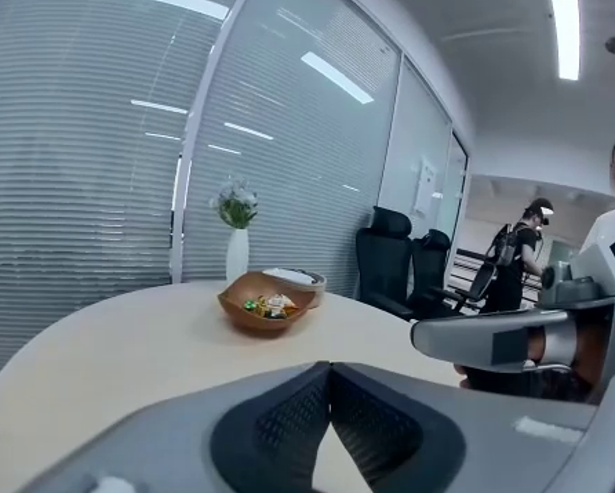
Prompt: What's the depth to pixel (384, 264)?
A: 23.3 in B: 48.2 in
Response: B

Prompt: How far away does pixel (144, 326) sit from the point where this was shot?
A: 29.0 in B: 15.0 in
Response: B

Prompt: Can you tell how far pixel (321, 254) is from the camera?
A: 43.4 in B: 446.3 in C: 205.3 in D: 94.4 in
Response: A

Prompt: What depth does the camera see pixel (462, 323) at?
A: 4.2 in B: 7.4 in C: 2.3 in
Response: A

Prompt: what is distance of pixel (170, 221) to the camera
A: 26.5 in B: 56.0 in
Response: A

Prompt: pixel (430, 398) vs pixel (436, 141), which is further away
A: pixel (430, 398) B: pixel (436, 141)
Response: B

